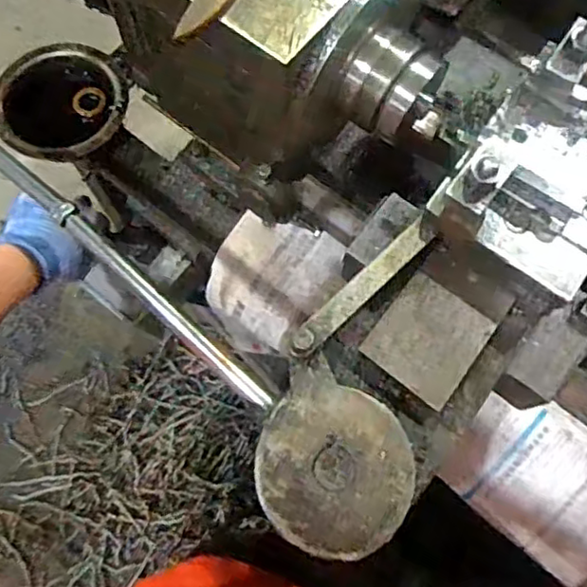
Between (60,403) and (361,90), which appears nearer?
(361,90)

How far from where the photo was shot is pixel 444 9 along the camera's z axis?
24.35 inches

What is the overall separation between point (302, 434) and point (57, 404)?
3.294 ft

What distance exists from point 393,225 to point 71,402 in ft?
3.262

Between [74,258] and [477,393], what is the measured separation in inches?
14.67

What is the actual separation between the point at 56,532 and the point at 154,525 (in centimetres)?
18.2

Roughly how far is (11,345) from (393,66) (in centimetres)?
111.1

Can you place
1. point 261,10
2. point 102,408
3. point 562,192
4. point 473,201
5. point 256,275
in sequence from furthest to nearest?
1. point 102,408
2. point 256,275
3. point 562,192
4. point 473,201
5. point 261,10

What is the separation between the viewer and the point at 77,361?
4.372ft

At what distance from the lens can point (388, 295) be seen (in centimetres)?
46.9

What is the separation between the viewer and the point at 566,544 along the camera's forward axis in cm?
56.9

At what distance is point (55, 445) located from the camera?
1.275 meters

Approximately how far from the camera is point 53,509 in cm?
124.5

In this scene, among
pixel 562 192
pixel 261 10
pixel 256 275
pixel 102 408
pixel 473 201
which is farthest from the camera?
pixel 102 408

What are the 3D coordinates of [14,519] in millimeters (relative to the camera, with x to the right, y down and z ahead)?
(-516, 406, 1234)

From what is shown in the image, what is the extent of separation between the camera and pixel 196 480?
120.6cm

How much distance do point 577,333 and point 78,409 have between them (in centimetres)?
104.9

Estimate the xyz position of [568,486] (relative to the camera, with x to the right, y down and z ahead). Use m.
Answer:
(0.230, 0.156, 0.567)

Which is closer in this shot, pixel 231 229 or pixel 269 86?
pixel 269 86

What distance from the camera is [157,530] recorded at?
48.14 inches

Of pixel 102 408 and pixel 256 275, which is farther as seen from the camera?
pixel 102 408

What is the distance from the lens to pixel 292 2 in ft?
1.202

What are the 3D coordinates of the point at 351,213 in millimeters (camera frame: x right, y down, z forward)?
(47, -68, 516)
